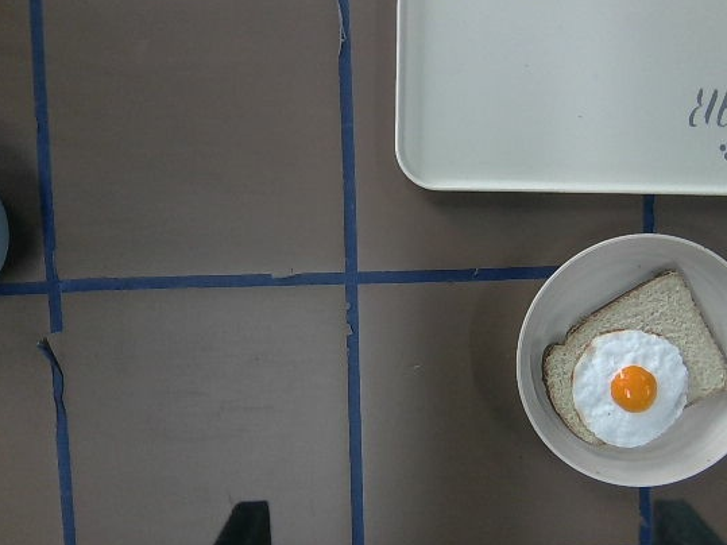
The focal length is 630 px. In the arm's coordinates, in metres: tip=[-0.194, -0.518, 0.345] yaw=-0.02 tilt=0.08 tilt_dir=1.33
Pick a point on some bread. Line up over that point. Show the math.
Bread: at (660, 306)
Going straight down, the gripper lands at: (419, 349)
Gap right in the picture ≈ 0.187 m
Gap up in the picture ≈ 0.031 m
Picture right, in the arm's axes = (cos(yaw), sin(yaw)) = (cos(-0.02), sin(-0.02)) = (1.000, -0.020)
Picture up, in the arm's axes = (-sin(yaw), cos(yaw)) = (0.020, 1.000)
Move = gap right · picture right + gap up · picture up = 0.187 · (1.000, -0.020) + 0.031 · (0.020, 1.000) = (0.188, 0.027) m
New position = tip + move = (-0.194, -0.518) + (0.188, 0.027) = (-0.006, -0.491) m
Distance to move = √(0.188² + 0.027²) = 0.190 m
Lined up before moving (within 0.02 m)? 0.190 ≥ 0.02, so no
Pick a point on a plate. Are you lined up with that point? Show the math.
Plate: at (606, 270)
Going straight down, the gripper lands at: (419, 349)
Gap right in the picture ≈ 0.147 m
Gap up in the picture ≈ 0.060 m
Picture right, in the arm's axes = (cos(yaw), sin(yaw)) = (cos(-0.02), sin(-0.02)) = (1.000, -0.020)
Picture up, in the arm's axes = (-sin(yaw), cos(yaw)) = (0.020, 1.000)
Move = gap right · picture right + gap up · picture up = 0.147 · (1.000, -0.020) + 0.060 · (0.020, 1.000) = (0.148, 0.057) m
New position = tip + move = (-0.194, -0.518) + (0.148, 0.057) = (-0.046, -0.461) m
Distance to move = √(0.148² + 0.057²) = 0.159 m
Lined up (within 0.02 m)? 0.159 ≥ 0.02, so no
